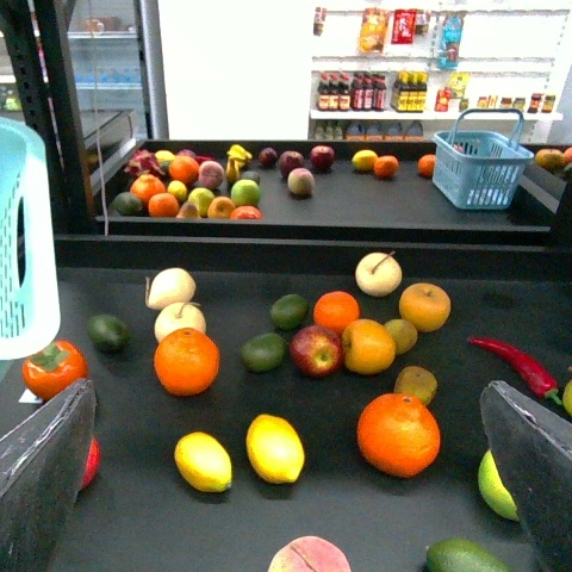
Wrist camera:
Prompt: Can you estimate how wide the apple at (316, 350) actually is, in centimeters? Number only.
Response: 8.2

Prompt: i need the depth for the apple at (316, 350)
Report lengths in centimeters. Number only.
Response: 73.6

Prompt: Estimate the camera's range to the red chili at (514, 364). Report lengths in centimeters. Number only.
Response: 76.8

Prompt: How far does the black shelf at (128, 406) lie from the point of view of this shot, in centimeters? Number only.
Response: 71.1

